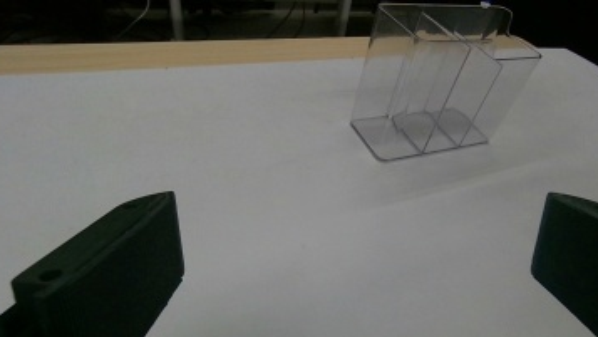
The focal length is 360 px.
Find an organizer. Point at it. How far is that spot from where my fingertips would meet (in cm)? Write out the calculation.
Where the fingertips would meet: at (365, 207), depth ≈ 11.2 cm
Organizer: at (448, 69), depth ≈ 25.5 cm
Ahead = object depth − fingertip depth = 25.5 − 11.2 = 14.3 cm
Right of the fingertips ≈ 7.1 cm
Down from the fingertips ≈ -9.5 cm
Distance = √(ahead² + right² + down²) = √(14.3² + 7.1² + (-9.5)²) = 18.6 cm
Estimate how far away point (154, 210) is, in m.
0.079
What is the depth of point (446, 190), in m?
0.287
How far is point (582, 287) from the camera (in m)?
0.085
